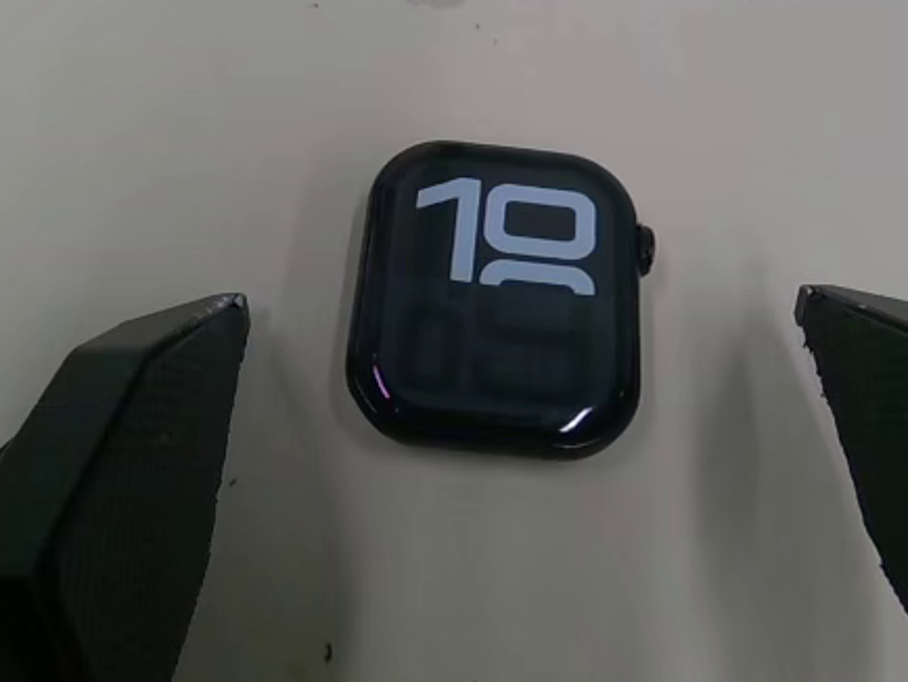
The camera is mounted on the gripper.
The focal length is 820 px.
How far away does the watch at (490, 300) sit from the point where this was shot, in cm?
10.1
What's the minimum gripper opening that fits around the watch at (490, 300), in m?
0.036
